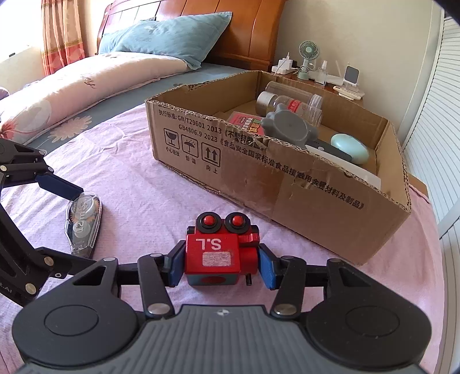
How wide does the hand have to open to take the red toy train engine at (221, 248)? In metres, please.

0.044 m

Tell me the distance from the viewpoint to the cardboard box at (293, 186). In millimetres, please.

151 mm

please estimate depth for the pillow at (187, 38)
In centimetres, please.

81.5 cm

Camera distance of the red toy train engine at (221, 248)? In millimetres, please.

126 mm

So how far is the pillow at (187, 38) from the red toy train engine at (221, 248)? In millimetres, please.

1067 mm

